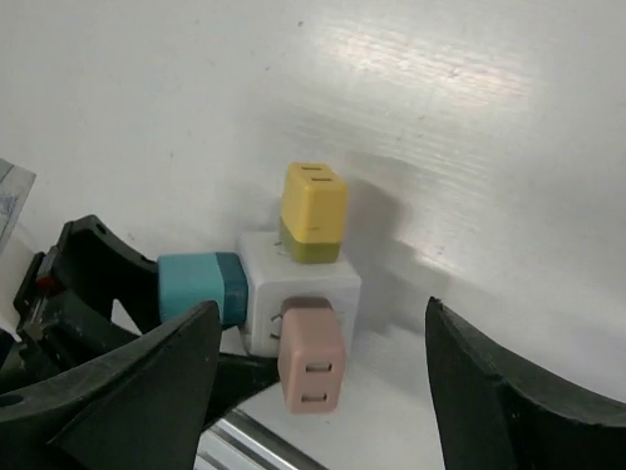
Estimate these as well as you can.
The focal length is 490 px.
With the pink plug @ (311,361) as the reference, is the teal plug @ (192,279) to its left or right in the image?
left

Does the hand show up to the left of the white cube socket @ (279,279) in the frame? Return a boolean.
false

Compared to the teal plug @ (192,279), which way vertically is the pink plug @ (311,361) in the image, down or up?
down

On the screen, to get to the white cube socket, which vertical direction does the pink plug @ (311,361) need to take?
up

